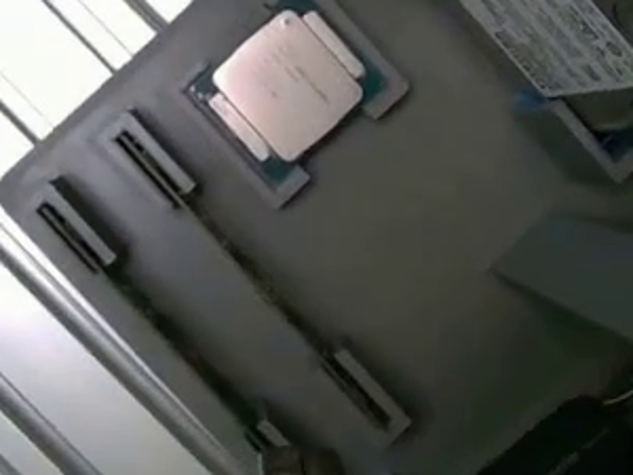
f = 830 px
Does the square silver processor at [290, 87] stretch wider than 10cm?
no
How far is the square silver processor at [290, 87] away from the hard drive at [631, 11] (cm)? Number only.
12.1
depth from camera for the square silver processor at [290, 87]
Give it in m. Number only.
0.288
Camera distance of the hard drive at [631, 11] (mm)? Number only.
192
